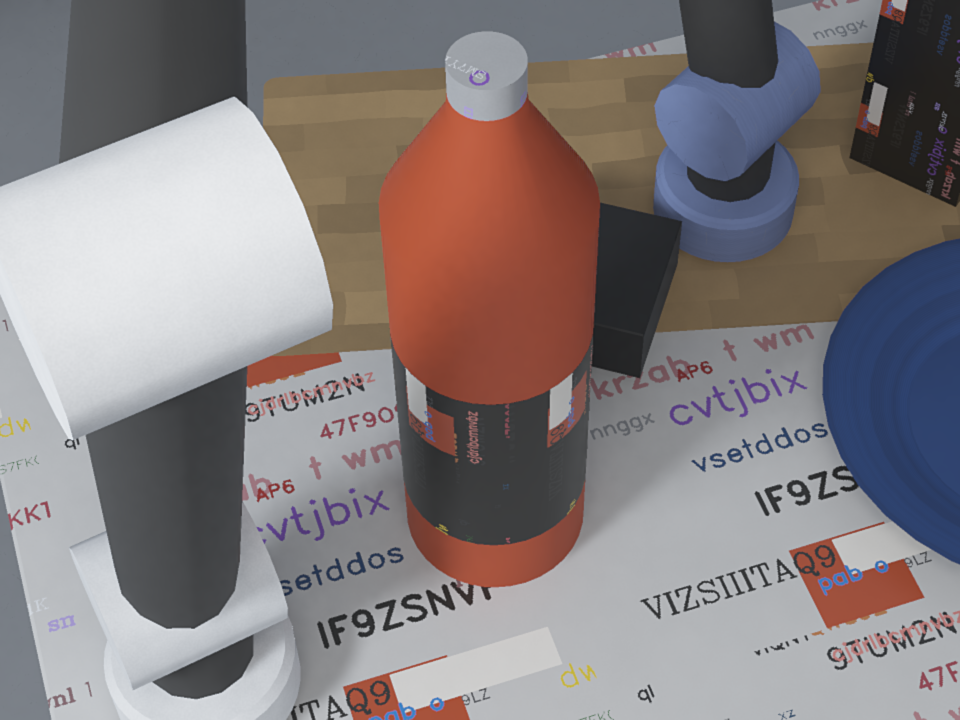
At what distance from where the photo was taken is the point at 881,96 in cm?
101.6

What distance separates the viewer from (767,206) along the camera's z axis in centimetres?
100.0

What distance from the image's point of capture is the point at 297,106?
1.097 meters

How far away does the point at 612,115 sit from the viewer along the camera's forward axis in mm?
1089

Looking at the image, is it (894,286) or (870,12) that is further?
(870,12)

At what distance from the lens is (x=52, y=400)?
1.581 ft

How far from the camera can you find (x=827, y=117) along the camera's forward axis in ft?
3.560

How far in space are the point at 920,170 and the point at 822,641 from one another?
11.53 inches

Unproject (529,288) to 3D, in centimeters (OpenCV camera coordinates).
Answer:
(1.9, -2.8, 72.5)

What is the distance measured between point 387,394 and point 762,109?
0.789ft

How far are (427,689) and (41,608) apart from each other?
0.630 feet

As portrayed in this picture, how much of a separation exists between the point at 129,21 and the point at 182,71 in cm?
2.5

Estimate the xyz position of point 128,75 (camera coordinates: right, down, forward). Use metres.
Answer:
(-0.093, -0.075, 0.495)

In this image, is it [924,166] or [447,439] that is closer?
[447,439]

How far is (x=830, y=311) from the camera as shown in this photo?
39.44 inches

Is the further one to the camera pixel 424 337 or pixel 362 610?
pixel 362 610

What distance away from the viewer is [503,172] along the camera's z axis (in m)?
0.700

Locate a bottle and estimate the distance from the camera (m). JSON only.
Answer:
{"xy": [491, 322], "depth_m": 0.738}
